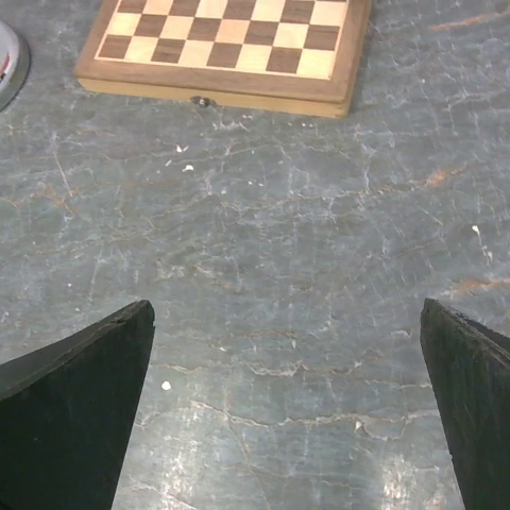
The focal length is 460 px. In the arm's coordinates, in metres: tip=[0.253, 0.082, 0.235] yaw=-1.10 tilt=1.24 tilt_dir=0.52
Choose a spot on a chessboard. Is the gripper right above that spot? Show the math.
Chessboard: pixel (245, 53)
Spot straight below the gripper: (331, 378)
Error right in the image ~ -0.071 m
Error up in the image ~ 0.306 m
Image right, in the arm's axes = (cos(yaw), sin(yaw)) = (cos(-1.10), sin(-1.10)) = (0.454, -0.891)
Image up, in the arm's axes = (-sin(yaw), cos(yaw)) = (0.891, 0.454)
Move = error right * image right + error up * image up = -0.071 * (0.454, -0.891) + 0.306 * (0.891, 0.454) = (0.240, 0.202) m
New position = tip + move = (0.253, 0.082) + (0.240, 0.202) = (0.493, 0.284) m
Distance to move = sqrt(0.240**2 + 0.202**2) = 0.314 m
Lined up (within 0.02 m)? 0.314 >= 0.02, so no
